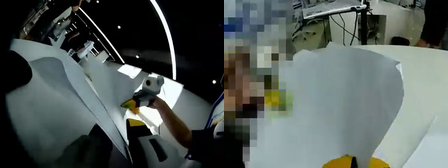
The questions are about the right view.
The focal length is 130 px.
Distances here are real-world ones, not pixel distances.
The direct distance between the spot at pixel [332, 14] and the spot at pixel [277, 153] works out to 0.486m.
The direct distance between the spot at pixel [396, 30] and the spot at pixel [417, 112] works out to 1.745m.
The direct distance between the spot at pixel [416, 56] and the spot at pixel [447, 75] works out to 0.131m.
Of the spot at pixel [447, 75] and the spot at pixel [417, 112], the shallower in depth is the spot at pixel [417, 112].
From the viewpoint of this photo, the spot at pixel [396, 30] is 1.580m away.
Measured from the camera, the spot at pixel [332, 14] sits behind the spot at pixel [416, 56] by 0.071m.
